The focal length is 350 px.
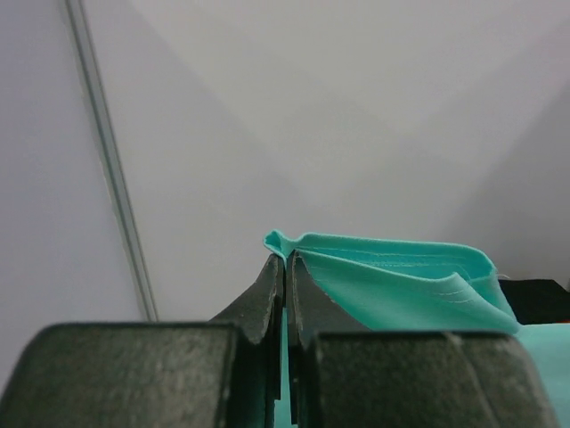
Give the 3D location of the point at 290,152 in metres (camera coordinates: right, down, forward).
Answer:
(0.002, -0.140, 0.772)

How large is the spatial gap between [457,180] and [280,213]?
436 mm

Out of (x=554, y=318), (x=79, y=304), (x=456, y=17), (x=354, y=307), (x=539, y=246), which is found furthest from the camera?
(x=539, y=246)

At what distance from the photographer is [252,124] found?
0.741 m

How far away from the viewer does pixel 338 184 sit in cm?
81.4

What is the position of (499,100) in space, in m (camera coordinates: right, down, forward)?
(0.468, -0.258, 0.773)

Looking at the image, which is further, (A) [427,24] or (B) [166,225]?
(B) [166,225]

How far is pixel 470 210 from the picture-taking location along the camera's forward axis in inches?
34.57

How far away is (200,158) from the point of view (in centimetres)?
75.6

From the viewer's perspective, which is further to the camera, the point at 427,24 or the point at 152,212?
the point at 152,212

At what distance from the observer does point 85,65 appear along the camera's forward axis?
0.647m

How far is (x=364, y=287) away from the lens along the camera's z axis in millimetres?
159

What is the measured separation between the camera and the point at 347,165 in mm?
799

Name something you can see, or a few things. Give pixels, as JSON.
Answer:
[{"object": "cloth", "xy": [401, 276]}]

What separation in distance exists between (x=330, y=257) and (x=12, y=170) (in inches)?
19.23

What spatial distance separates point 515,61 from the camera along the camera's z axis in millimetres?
744

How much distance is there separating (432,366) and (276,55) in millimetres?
747

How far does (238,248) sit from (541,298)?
2.471 feet
